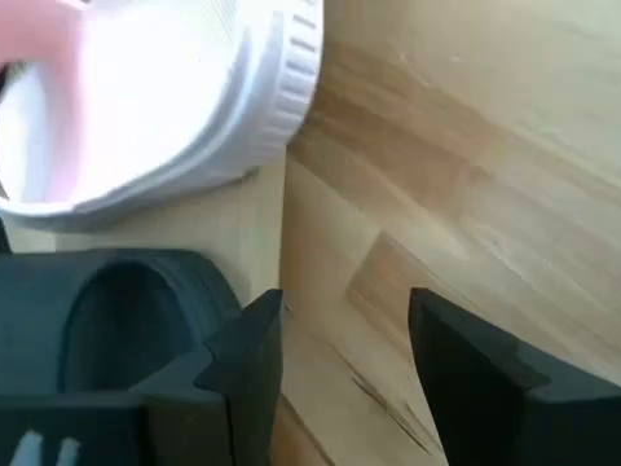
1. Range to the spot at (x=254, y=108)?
~4.1 in
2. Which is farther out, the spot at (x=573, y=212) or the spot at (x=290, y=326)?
the spot at (x=290, y=326)
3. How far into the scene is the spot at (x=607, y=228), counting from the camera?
~4.4 in
